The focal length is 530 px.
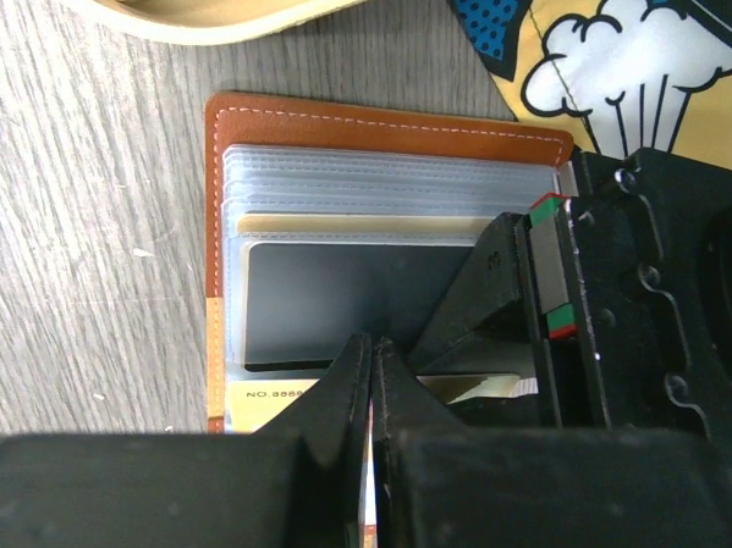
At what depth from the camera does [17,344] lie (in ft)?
0.492

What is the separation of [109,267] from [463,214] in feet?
0.322

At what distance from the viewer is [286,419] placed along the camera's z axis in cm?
8.6

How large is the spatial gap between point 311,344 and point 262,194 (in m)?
0.041

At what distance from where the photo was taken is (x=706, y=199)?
10.9cm

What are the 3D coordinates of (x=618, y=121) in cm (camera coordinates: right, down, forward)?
(7.8, -4.7, 16.0)

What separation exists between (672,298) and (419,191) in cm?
6.7

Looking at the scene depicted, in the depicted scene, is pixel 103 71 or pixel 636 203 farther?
pixel 103 71

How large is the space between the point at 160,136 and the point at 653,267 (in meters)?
0.119

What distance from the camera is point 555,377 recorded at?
0.101 meters

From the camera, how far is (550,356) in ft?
0.336

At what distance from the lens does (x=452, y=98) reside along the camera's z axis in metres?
0.149

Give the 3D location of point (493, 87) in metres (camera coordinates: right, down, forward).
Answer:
(0.036, -0.053, 0.150)

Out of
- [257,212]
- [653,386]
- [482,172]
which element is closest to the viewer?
[653,386]

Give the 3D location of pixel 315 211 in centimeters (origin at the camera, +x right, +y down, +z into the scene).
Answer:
(-1.2, -1.5, 13.0)

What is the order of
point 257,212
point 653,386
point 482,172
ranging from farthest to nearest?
point 482,172 > point 257,212 > point 653,386

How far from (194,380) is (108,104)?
0.084 meters

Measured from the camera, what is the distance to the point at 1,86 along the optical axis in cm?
12.5

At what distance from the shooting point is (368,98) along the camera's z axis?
0.144 metres

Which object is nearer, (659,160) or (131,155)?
(659,160)

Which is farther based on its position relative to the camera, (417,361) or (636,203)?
(417,361)

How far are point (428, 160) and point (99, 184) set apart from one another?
0.086 meters

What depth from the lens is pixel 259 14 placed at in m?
0.098
